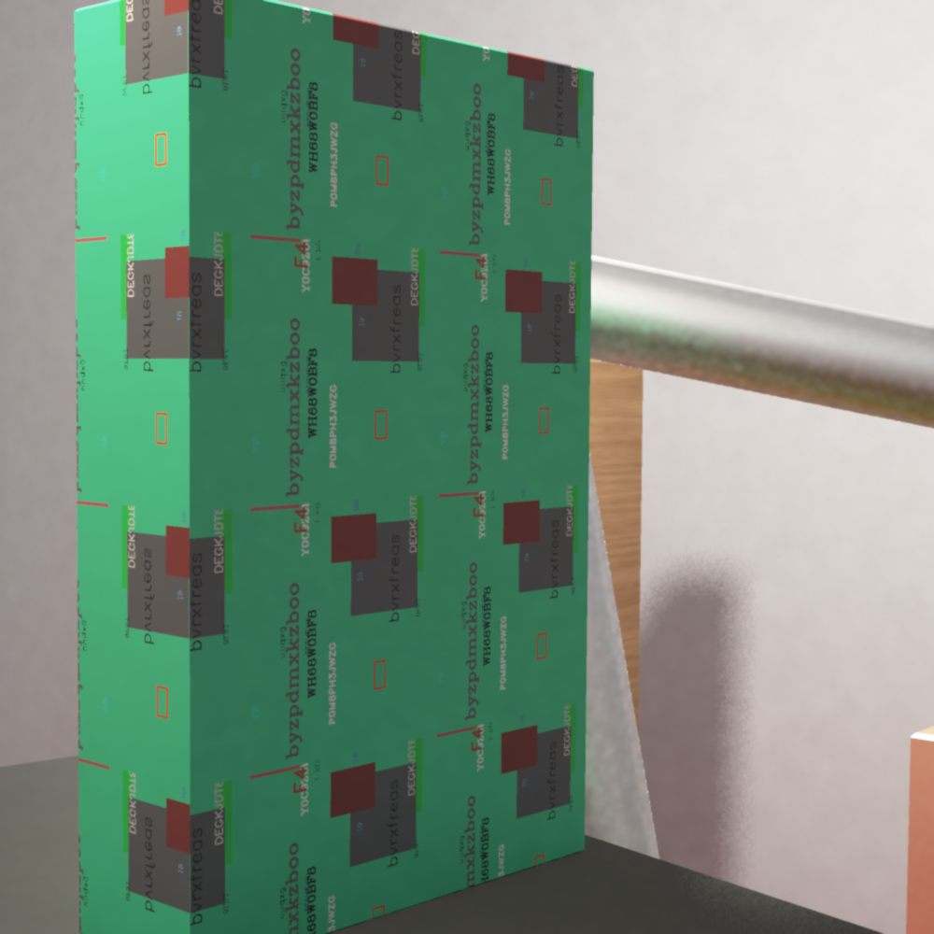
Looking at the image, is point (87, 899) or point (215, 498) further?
point (87, 899)

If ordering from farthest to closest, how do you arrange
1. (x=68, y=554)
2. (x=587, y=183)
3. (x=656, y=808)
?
(x=68, y=554), (x=656, y=808), (x=587, y=183)

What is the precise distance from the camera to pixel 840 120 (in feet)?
10.061

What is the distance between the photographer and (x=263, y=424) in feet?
1.686

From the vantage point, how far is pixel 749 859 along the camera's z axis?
3242mm

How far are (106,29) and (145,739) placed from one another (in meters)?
0.218

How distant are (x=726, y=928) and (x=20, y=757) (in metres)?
4.280

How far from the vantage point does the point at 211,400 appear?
1.636ft

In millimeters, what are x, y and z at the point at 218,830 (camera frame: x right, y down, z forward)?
(-75, 110, 508)

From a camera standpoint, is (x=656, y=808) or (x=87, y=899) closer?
(x=87, y=899)

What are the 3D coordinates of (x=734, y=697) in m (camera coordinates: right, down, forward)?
(0.518, 0.446, 3.247)

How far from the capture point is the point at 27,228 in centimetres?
446.6

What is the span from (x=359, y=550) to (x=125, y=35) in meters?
0.176

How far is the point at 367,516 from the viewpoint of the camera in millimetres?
548

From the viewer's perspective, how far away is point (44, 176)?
4416mm

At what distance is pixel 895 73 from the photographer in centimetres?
300.0

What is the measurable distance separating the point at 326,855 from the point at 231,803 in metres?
0.046

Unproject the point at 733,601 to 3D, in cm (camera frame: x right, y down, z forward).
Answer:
(51.5, 25.9, 323.9)

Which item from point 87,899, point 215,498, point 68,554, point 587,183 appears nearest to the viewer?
point 215,498

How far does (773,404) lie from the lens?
317.1 cm

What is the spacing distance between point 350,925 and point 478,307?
213 millimetres

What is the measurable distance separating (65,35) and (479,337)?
4045 mm

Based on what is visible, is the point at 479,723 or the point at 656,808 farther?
the point at 656,808
